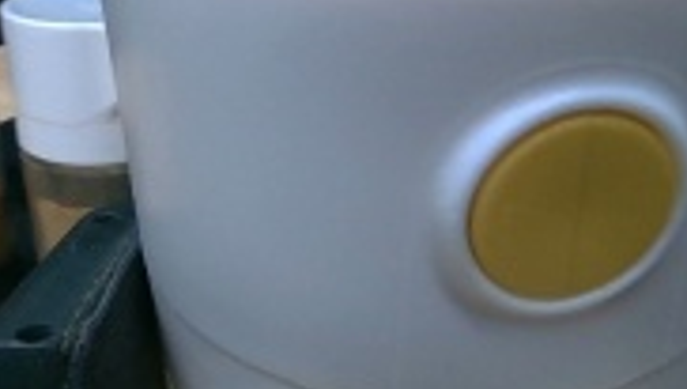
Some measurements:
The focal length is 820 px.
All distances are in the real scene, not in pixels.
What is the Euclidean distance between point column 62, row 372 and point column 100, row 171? roughly 199 mm
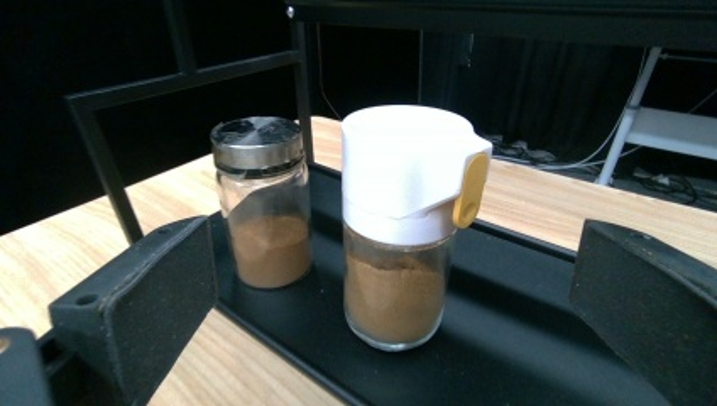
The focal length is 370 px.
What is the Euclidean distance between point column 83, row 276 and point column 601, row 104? roughly 2046 mm
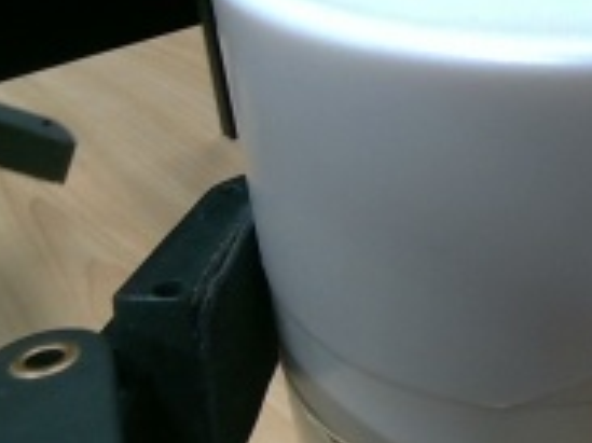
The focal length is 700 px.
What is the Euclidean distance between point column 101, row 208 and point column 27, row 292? roughly 48 mm
